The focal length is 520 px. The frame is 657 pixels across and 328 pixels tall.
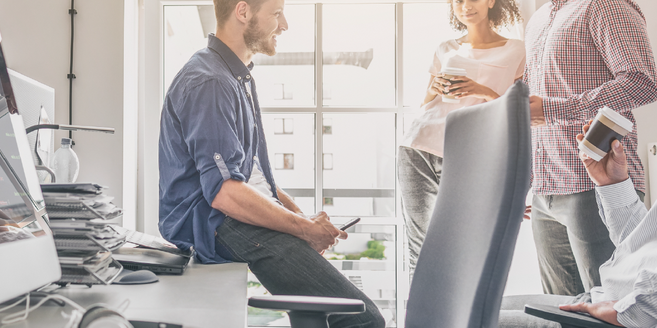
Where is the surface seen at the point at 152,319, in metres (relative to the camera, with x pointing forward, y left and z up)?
(0.70, 0.23, -0.21)

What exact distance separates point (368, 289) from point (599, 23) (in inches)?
55.8

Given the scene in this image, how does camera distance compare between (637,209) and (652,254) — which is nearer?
(652,254)

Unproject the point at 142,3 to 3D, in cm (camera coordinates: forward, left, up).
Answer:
(230, 83, 72)

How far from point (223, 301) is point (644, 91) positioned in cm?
149

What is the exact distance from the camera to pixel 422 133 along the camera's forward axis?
2096mm

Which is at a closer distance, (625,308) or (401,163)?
(625,308)

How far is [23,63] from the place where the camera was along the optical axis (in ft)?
6.30

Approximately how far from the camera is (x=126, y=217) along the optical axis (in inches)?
85.0

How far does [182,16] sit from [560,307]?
196cm

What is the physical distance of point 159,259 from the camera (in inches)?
46.4

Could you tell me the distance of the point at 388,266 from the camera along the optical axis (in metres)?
2.39

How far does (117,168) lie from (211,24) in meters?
0.79

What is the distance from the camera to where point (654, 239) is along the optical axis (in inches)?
48.9

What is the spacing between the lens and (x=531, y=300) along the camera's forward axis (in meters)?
1.52

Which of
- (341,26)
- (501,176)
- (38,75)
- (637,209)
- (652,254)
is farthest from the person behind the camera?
(341,26)

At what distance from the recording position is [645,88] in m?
1.66

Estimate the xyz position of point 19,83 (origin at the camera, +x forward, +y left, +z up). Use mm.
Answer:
(1203, 726, 189)

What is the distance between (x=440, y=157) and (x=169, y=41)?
131 cm

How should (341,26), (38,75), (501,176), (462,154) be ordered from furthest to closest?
(341,26) > (38,75) > (462,154) > (501,176)

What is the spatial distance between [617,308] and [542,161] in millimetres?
870

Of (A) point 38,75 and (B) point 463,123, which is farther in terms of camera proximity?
(A) point 38,75

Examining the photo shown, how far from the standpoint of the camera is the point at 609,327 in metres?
0.94
